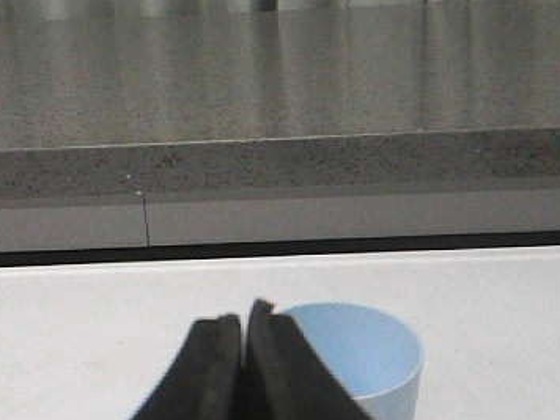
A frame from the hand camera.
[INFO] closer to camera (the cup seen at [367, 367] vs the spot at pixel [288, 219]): The cup seen at [367, 367].
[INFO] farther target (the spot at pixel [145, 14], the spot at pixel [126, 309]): The spot at pixel [145, 14].
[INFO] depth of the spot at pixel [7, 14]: 115.1cm.
